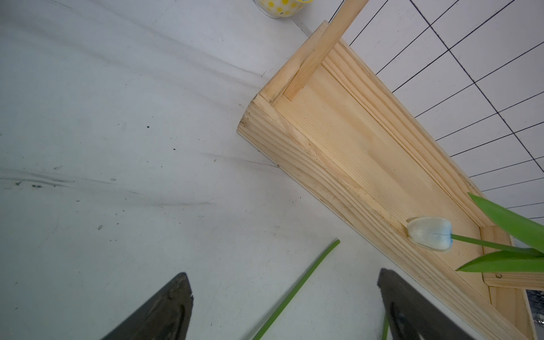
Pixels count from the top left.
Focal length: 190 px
remaining fingertip advance to the white tulip ... 0.09 metres
sideways offset of the white tulip from fingertips ... right by 0.15 metres
